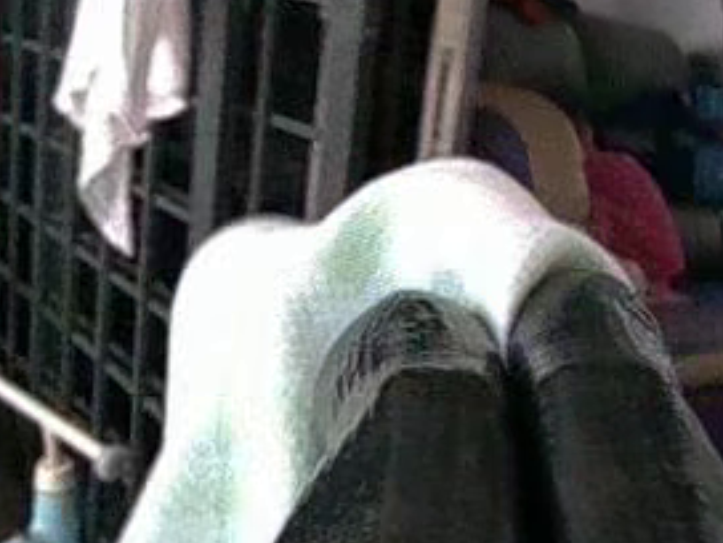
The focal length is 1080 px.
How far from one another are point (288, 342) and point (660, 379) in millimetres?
40

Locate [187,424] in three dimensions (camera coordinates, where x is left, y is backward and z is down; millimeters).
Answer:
(17, -105, 15)

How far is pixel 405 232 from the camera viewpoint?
98 millimetres

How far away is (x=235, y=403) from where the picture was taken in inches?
4.08

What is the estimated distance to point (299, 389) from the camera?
10.1cm

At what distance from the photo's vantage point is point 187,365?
0.355 ft

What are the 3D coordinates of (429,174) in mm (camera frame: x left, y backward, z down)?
(-6, -101, -9)

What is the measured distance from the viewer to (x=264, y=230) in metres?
0.110

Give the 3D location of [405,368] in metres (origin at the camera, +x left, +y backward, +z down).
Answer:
(-0.003, -0.076, 0.007)

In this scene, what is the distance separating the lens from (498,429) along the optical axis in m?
0.072

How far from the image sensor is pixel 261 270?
4.17 inches

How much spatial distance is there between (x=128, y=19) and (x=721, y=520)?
3.824 ft

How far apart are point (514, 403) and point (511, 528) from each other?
0.51 inches

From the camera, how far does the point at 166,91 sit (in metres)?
1.194

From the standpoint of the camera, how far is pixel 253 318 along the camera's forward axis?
0.105 metres

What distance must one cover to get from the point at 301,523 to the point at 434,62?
1.017m
